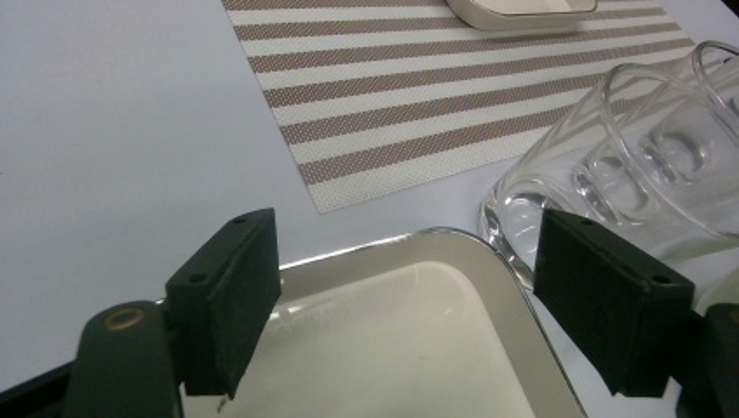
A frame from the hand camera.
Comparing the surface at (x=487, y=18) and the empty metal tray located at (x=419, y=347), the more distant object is the surface at (x=487, y=18).
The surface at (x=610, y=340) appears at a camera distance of 8cm.
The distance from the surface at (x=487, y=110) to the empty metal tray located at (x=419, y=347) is 15cm.
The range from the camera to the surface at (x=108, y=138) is 15cm.
